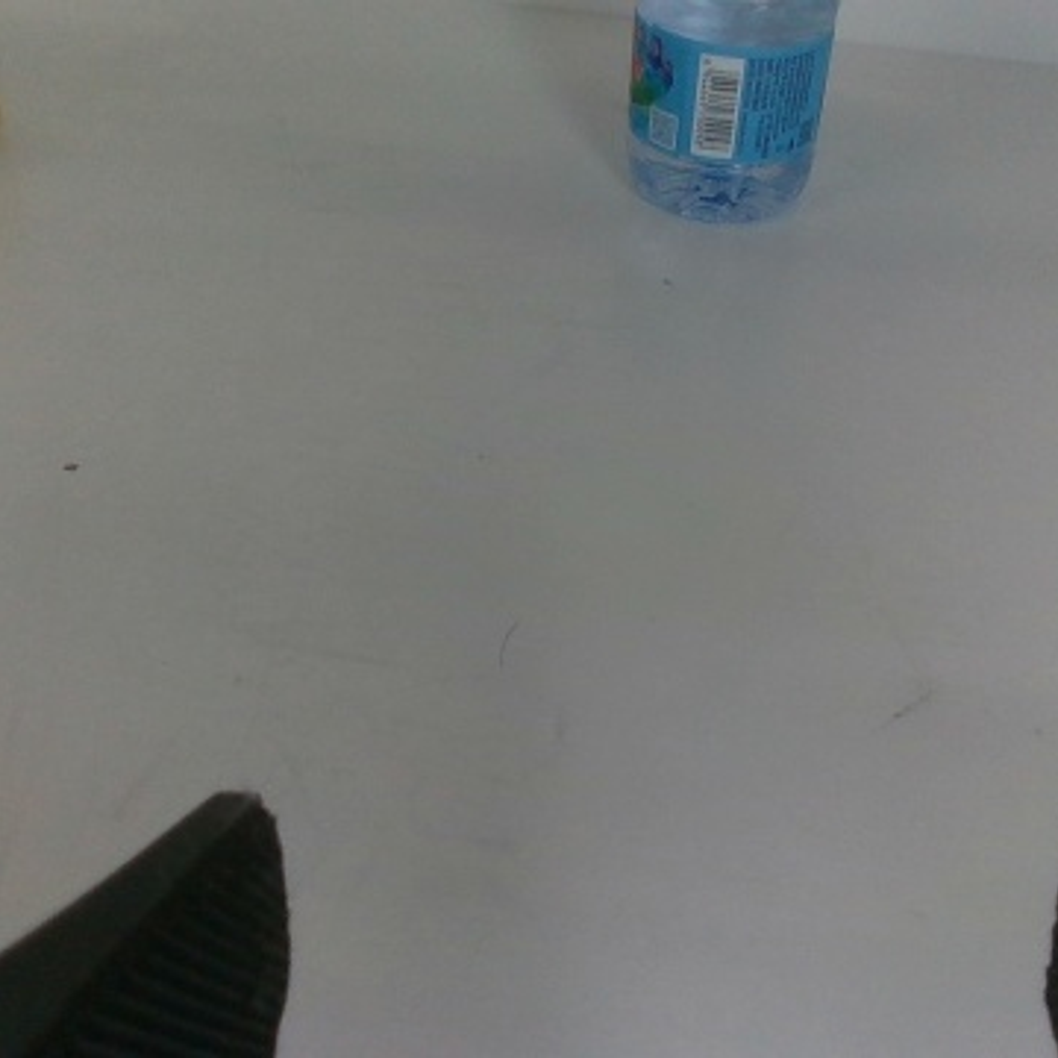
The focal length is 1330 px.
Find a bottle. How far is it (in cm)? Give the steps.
Position in the image: (730, 69)
Opposite edges: (630, 111), (818, 111)
Apparent size = 818 − 630 = 188 px
Actual size ≈ 6.4 cm
Distance = focal length × actual size ÷ apparent size = 1330 × 6.4 ÷ 188 = 45.3 cm
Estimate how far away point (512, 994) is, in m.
0.246
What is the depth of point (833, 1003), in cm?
24.9
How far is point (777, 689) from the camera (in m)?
0.306
